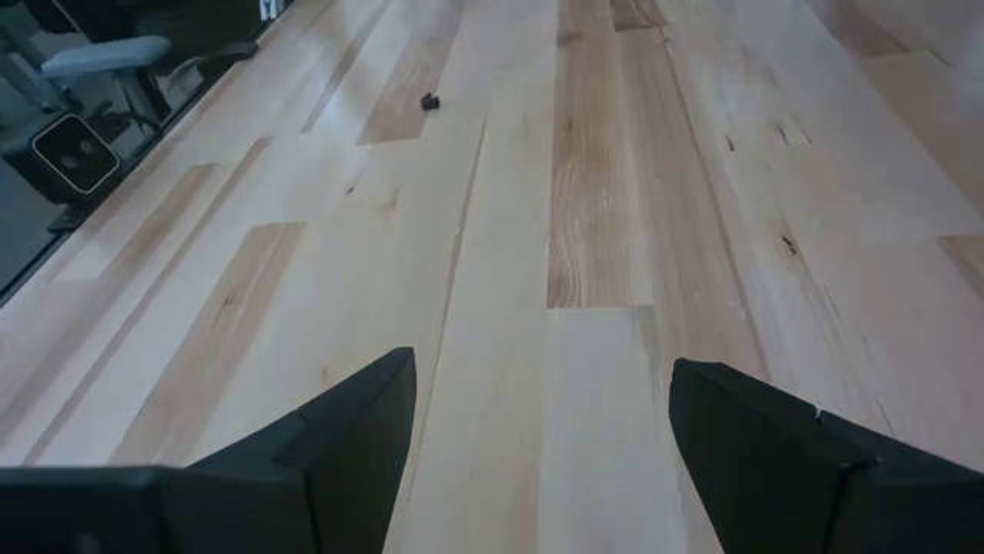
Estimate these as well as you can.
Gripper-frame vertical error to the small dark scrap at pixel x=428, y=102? up 0.048 meters
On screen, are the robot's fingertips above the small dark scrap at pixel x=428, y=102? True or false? false
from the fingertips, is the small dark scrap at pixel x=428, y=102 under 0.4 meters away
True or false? true
